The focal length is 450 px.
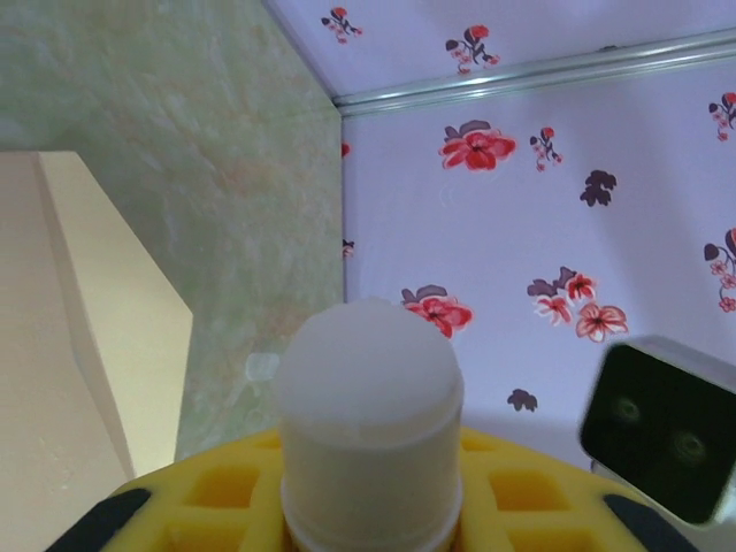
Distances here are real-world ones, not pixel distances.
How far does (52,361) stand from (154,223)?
0.117 meters

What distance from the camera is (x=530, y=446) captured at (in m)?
0.660

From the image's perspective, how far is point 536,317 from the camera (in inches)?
26.71

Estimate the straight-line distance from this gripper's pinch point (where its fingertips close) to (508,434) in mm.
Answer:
645

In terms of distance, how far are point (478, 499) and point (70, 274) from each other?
263 mm

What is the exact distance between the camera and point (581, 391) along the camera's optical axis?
0.651m

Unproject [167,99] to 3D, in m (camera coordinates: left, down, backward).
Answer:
(0.151, -0.132, -0.337)

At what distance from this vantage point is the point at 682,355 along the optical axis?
0.138 m

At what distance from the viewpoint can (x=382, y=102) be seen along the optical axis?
762mm

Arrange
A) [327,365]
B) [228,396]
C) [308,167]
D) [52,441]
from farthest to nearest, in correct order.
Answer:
[308,167], [228,396], [52,441], [327,365]

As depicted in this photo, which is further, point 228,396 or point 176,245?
point 228,396

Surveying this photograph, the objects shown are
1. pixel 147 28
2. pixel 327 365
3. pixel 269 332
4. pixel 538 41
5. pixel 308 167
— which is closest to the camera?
pixel 327 365

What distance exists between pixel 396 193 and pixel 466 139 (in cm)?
14.3

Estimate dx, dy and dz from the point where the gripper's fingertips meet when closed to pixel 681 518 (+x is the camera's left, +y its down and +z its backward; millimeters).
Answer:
(-89, 40, -34)

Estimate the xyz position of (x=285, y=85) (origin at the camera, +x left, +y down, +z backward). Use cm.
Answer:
(9.9, -22.9, -54.3)

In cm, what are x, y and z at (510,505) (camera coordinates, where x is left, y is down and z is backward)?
(-2.2, 3.6, -7.1)

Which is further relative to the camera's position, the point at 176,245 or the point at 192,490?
the point at 176,245

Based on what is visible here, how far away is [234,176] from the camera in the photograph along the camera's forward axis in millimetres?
421

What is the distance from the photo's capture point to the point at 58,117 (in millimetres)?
248

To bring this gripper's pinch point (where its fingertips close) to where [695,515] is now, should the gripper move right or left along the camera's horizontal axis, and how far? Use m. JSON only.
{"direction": "right", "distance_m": 0.091}

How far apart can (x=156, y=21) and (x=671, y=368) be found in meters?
0.382

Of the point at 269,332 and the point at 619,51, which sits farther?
the point at 619,51

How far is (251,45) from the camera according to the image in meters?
0.467

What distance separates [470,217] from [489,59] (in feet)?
0.785

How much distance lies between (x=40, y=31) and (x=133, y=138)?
0.075 m

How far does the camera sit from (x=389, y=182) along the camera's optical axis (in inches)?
29.99

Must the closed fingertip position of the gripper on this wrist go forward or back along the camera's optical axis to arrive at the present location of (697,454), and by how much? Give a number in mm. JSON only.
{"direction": "forward", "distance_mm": 31}
